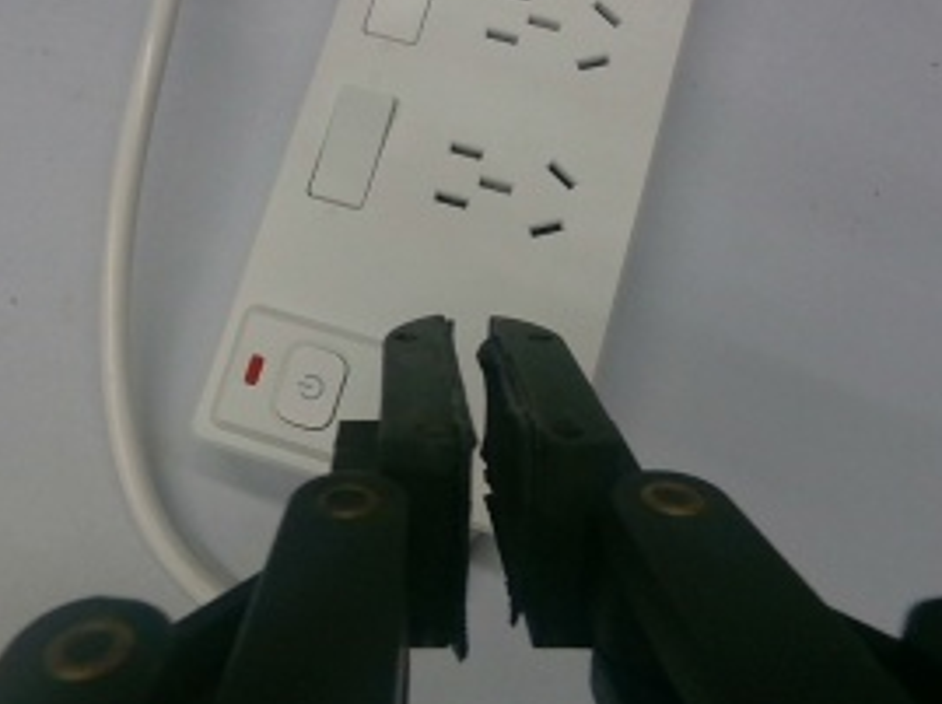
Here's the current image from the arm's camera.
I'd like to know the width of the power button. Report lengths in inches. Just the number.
0.5
